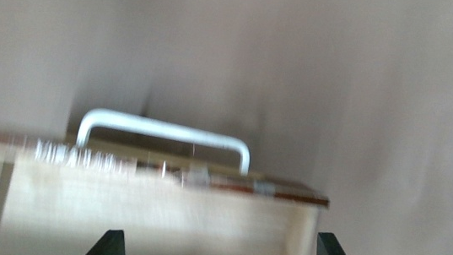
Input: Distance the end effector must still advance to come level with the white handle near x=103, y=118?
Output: 0.258 metres
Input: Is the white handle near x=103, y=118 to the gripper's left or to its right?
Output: left
